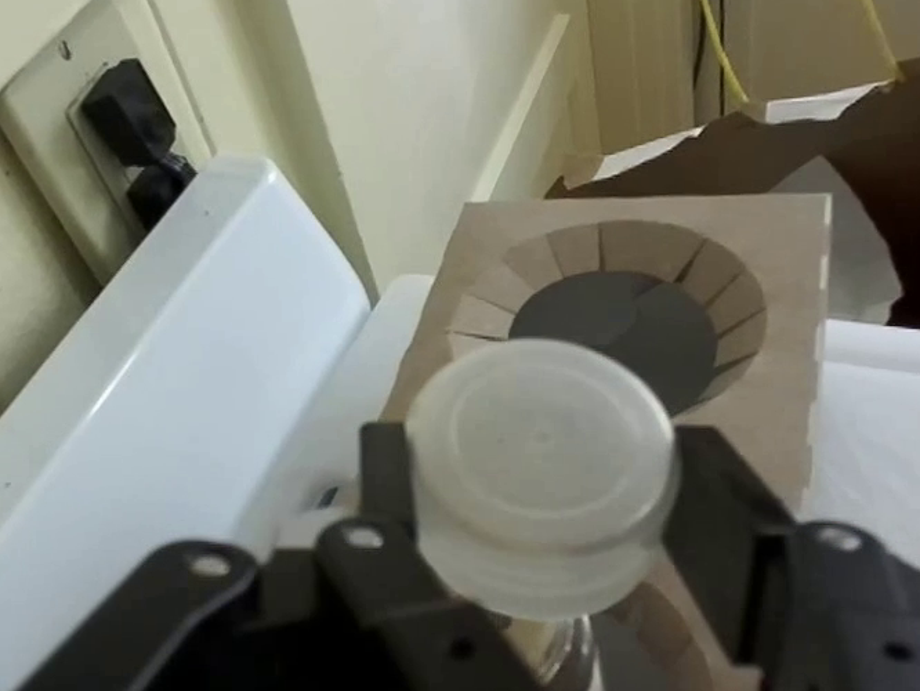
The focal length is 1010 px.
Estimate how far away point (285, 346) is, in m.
0.405
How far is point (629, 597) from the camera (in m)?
0.228
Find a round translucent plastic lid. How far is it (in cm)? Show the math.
Position in the image: (543, 445)
Edge pixels: (528, 339), (562, 621)
Apparent size = sqrt((562 - 528)^2 + (621 - 339)^2) = 284 px
Physical size ≈ 4.7 cm
Distance = focal length * physical size / apparent size = 1010 * 4.7 / 284 = 16.7 cm
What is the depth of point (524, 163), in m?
1.348
